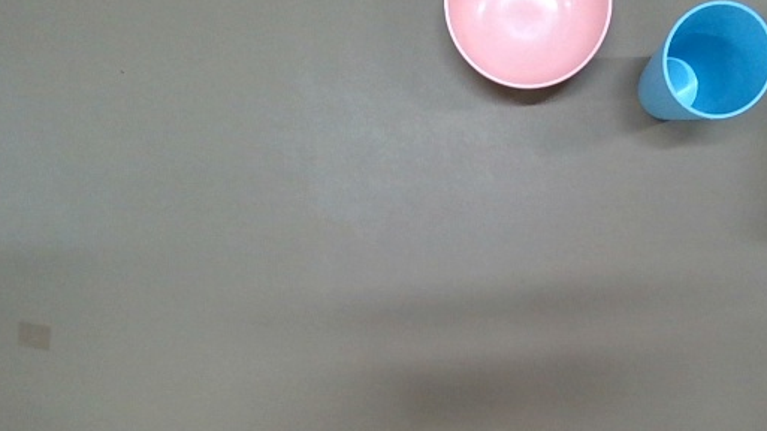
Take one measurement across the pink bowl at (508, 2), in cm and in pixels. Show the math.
Physical size ~ 13.7 cm
Opposite edges: (444, 2), (610, 2)
Size in pixels = 610 - 444 = 166 px
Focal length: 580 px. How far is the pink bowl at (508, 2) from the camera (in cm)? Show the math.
Depth = focal length * physical size / size in pixels = 580 * 13.7 / 166 = 47.9 cm
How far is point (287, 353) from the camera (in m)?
0.552
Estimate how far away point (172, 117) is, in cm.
52.5
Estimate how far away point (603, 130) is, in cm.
53.3
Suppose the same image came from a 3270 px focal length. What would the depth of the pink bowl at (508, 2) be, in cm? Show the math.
Depth = focal length * physical size / size in pixels = 3270 * 13.7 / 166 = 269.9 cm
